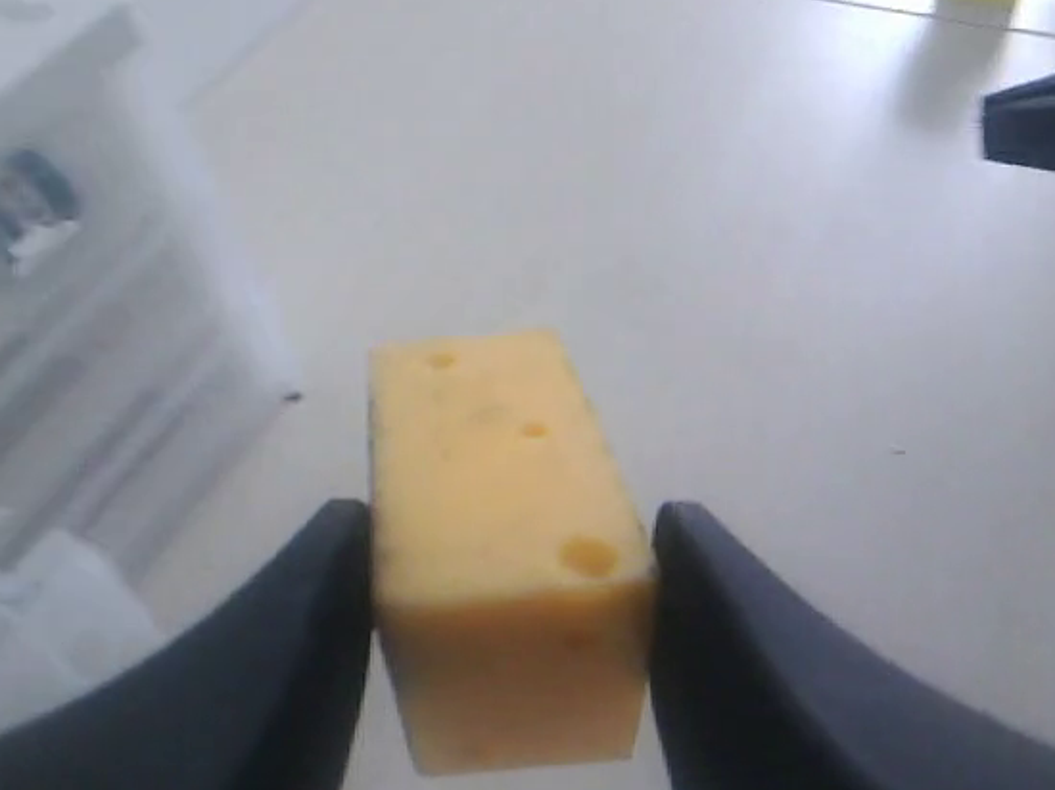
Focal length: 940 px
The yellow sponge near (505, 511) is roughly 32 mm across.
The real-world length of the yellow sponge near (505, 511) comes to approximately 60 mm.
